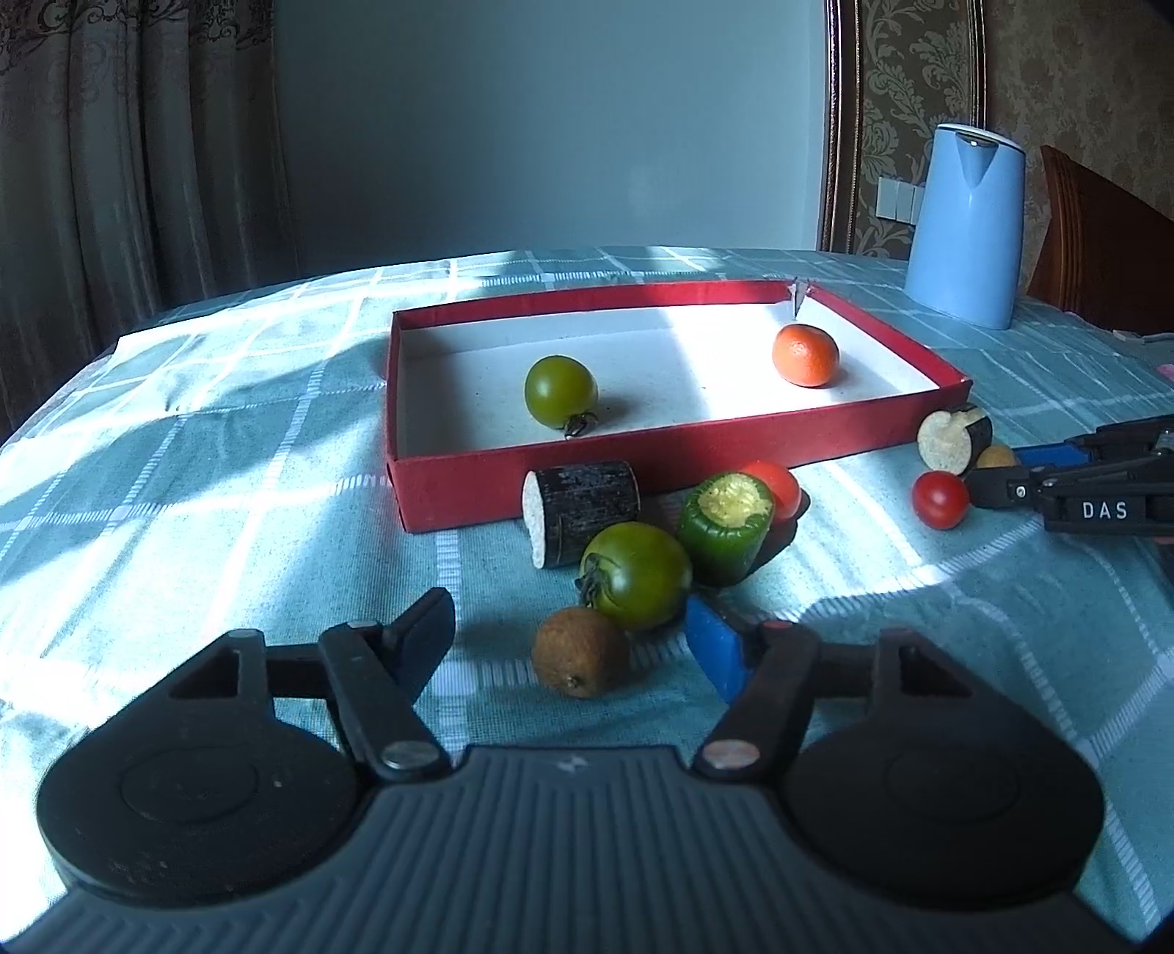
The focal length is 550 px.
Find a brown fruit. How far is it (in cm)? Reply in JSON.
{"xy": [579, 650], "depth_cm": 13.6}
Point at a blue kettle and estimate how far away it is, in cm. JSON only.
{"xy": [964, 223], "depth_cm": 45.1}
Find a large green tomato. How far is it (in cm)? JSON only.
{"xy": [636, 577], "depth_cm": 15.5}
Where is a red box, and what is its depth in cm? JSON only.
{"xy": [513, 481], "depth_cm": 20.1}
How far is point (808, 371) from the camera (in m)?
0.30
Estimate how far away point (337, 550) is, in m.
0.19
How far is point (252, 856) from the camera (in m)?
0.04
